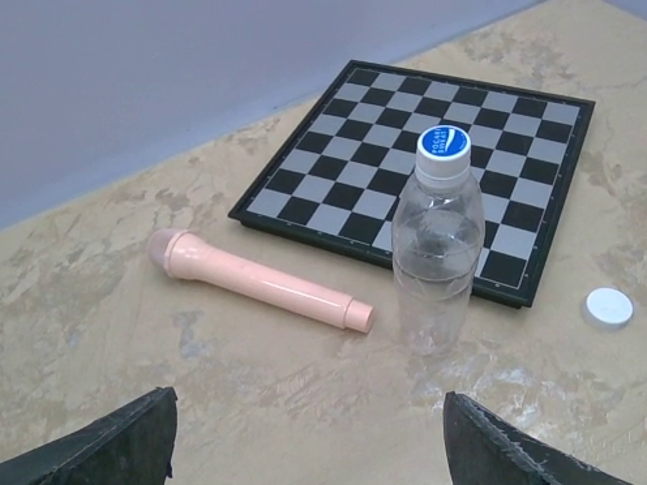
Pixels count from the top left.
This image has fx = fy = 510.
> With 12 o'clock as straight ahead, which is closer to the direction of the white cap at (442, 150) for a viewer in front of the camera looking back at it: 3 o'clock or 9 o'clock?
9 o'clock
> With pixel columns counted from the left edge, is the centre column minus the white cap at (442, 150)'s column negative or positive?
negative
